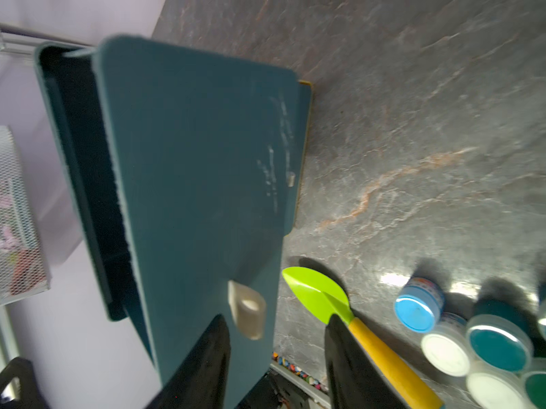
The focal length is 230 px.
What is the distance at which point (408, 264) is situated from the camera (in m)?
0.227

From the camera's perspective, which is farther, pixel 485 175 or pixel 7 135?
pixel 7 135

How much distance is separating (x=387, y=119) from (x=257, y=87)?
17.2 cm

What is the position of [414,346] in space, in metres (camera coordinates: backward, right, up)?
(-0.244, 0.149, -0.139)

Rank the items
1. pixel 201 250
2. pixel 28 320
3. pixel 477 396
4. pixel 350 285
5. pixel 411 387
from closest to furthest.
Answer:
pixel 201 250 → pixel 477 396 → pixel 411 387 → pixel 350 285 → pixel 28 320

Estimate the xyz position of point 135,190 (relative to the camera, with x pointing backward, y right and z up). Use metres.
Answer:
(-0.065, -0.038, 0.004)

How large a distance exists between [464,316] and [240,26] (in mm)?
414

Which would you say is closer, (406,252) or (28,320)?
(406,252)

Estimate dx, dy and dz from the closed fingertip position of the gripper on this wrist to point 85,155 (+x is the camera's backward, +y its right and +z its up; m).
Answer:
(-0.044, -0.116, 0.076)

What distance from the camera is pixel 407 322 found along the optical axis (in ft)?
0.682

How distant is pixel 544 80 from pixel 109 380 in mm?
810

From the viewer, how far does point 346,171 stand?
9.87 inches

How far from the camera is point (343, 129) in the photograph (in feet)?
0.798

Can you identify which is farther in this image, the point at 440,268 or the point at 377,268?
the point at 377,268

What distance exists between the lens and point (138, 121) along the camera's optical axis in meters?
0.060

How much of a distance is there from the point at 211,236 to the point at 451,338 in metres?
0.218

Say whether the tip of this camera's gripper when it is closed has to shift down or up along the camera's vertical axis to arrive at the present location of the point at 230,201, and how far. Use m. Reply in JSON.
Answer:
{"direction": "up", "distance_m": 0.050}

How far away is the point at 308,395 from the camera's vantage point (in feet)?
1.319

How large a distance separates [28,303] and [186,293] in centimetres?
61.6

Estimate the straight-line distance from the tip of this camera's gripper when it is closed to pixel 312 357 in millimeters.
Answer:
332

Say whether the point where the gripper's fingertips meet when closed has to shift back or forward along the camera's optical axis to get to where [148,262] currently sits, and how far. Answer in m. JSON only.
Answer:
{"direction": "back", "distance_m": 0.022}

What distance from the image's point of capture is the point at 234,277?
0.343ft

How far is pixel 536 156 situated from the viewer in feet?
0.490

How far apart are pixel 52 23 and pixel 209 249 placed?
0.693m

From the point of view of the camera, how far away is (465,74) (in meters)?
0.165

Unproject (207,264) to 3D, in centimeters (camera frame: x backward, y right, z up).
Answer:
(-9.1, -2.6, -2.2)

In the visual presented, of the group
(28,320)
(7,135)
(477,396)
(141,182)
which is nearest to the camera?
(141,182)
